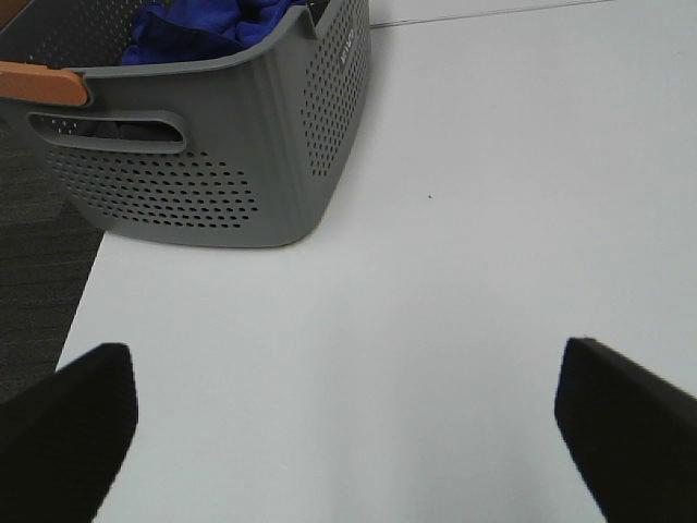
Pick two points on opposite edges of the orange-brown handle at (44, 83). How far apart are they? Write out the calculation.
Physical size ≈ 2.6 cm
Edge pixels: (42, 104), (46, 66)
Apparent size = √((46 - 42)² + (104 - 66)²) = 38 px
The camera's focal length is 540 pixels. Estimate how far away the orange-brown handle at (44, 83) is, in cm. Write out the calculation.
Depth = focal length · physical size / apparent size = 540 · 2.6 / 38 = 36.9 cm
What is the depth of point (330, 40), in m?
0.432
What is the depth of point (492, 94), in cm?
57.7
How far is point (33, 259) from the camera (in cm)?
145.3
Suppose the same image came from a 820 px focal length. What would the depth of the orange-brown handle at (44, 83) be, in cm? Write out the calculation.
Depth = focal length · physical size / apparent size = 820 · 2.6 / 38 = 56.1 cm
